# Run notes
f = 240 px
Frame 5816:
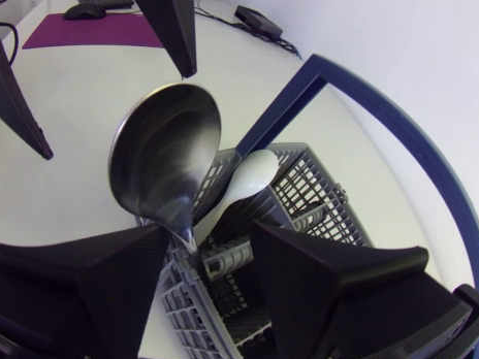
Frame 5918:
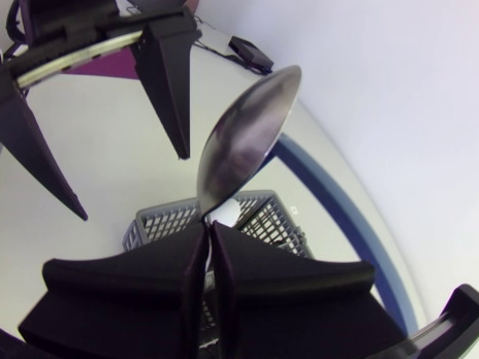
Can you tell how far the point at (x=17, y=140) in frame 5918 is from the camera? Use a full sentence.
The point at (x=17, y=140) in frame 5918 has a depth from the camera of 7 centimeters.

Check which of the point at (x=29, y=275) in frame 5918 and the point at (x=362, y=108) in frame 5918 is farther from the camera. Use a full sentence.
Of the pair the point at (x=29, y=275) in frame 5918 and the point at (x=362, y=108) in frame 5918, the one farther out is the point at (x=362, y=108) in frame 5918.

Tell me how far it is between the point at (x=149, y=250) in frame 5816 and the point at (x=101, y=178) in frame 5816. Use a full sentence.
The distance of the point at (x=149, y=250) in frame 5816 from the point at (x=101, y=178) in frame 5816 is about 18 centimeters.

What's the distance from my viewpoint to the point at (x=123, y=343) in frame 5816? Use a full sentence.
Measured from the camera, the point at (x=123, y=343) in frame 5816 is 6 centimeters away.

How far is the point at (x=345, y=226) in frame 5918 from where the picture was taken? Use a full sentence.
As far as I can tell, the point at (x=345, y=226) in frame 5918 is 10 centimeters from the camera.

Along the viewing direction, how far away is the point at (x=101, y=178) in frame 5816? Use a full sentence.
From where the picture was taken, the point at (x=101, y=178) in frame 5816 is about 23 centimeters away.

